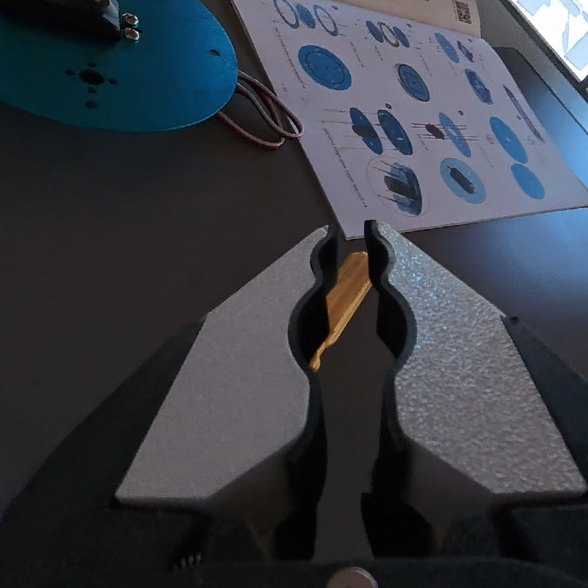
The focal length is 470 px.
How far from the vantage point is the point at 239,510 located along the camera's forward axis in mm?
69

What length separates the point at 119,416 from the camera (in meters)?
0.082

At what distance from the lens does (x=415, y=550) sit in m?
0.167

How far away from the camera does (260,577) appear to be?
2.16 inches

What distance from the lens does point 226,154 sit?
9.32 inches

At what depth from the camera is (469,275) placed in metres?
0.268

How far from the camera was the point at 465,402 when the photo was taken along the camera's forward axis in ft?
0.247

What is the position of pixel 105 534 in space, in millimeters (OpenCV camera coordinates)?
(-23, 30, 66)

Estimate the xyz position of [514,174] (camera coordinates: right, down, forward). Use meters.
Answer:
(0.176, -0.096, 0.347)

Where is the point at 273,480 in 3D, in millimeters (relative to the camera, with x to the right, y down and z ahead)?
(-2, 27, 71)

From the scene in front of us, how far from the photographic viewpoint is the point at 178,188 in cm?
21.6

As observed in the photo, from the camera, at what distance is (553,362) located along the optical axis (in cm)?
8.0
